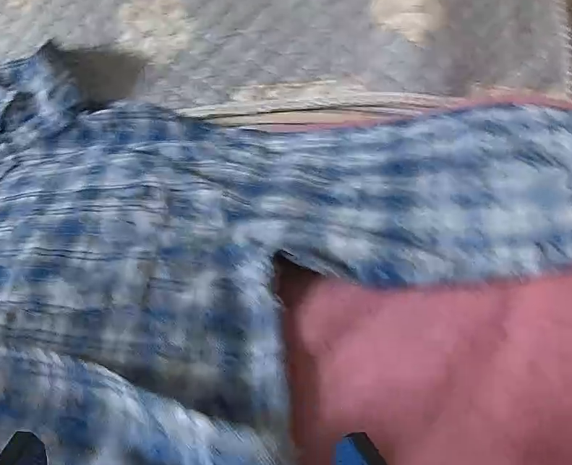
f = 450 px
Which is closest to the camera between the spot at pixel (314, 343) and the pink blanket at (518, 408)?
The pink blanket at (518, 408)

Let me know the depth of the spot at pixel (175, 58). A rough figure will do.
48 centimeters

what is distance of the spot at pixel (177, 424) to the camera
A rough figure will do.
17 centimeters

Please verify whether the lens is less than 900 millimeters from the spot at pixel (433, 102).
Yes

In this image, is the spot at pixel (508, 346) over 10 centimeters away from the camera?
Yes

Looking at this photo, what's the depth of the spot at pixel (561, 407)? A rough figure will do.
18 centimeters

